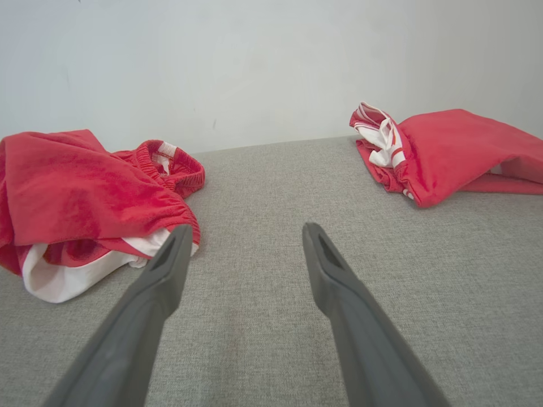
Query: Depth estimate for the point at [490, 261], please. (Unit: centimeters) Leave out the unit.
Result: 19.0
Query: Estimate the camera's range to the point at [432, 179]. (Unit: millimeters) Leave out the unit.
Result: 242
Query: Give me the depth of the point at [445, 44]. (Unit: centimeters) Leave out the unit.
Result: 50.4
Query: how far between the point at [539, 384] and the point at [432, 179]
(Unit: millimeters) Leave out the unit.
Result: 159
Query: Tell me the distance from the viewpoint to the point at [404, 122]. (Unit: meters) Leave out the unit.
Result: 0.345
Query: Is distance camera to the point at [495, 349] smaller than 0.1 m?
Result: No
